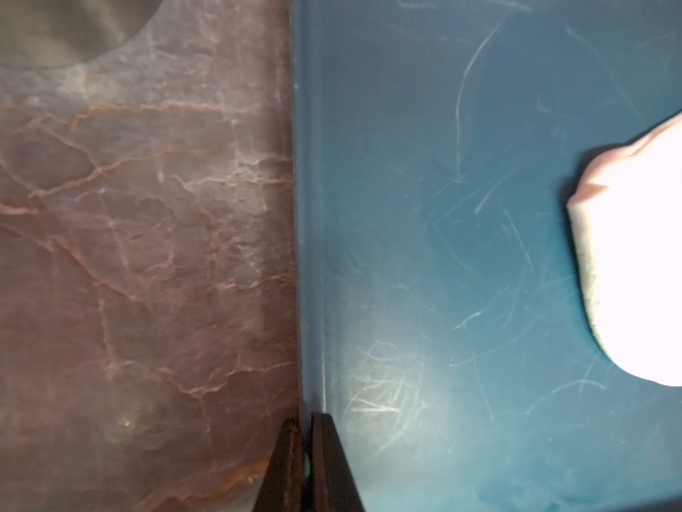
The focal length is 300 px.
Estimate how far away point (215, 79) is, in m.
0.090
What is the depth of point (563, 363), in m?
0.108
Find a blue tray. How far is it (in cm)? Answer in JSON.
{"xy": [458, 105], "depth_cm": 9.7}
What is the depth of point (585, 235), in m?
0.101
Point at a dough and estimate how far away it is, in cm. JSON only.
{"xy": [650, 206], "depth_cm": 10.1}
